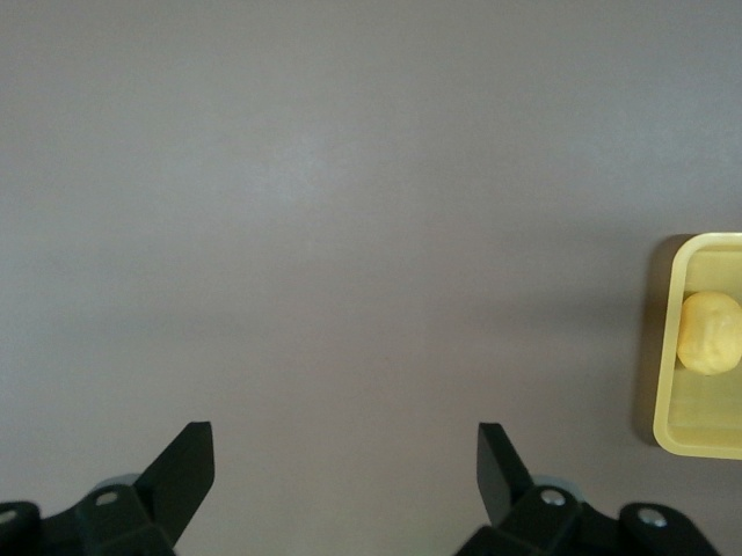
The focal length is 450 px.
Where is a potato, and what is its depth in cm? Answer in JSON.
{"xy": [710, 333], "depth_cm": 48.4}
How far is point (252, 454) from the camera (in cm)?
64.5
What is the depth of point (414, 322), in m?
0.57
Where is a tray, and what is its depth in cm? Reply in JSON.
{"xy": [696, 407], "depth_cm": 53.9}
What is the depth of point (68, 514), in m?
0.11
